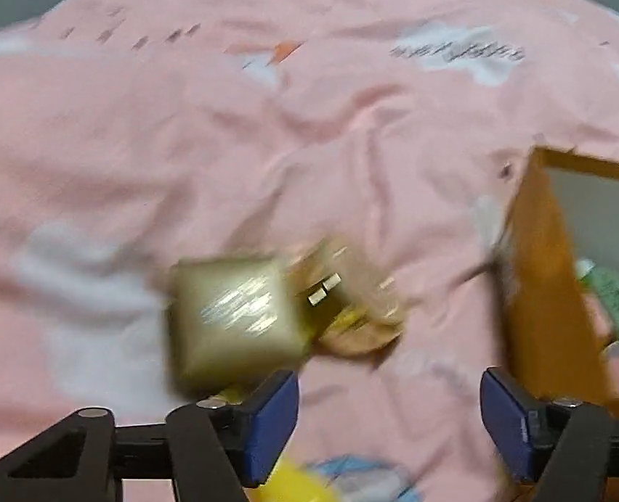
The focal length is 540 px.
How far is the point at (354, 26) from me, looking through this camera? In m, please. 0.667
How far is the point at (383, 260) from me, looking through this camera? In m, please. 0.375
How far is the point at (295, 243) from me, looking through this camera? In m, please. 0.351
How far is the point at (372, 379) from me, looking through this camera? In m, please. 0.301
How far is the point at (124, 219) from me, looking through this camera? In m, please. 0.269
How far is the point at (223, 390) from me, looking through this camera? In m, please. 0.260
